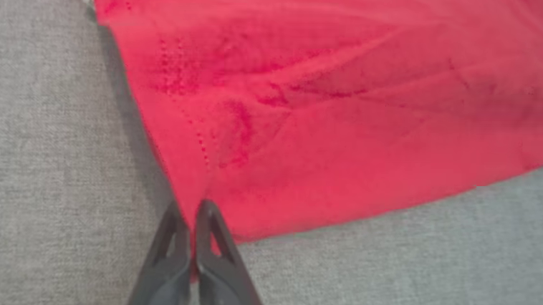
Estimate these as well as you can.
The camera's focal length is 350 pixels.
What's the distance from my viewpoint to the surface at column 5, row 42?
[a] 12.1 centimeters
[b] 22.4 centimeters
a
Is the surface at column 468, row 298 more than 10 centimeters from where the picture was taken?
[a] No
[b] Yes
b
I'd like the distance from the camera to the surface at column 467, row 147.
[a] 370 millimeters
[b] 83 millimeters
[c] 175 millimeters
c
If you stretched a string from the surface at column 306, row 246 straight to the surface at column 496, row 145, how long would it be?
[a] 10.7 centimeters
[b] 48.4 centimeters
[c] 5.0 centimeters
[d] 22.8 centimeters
a
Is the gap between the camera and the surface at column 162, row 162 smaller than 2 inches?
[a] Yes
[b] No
b
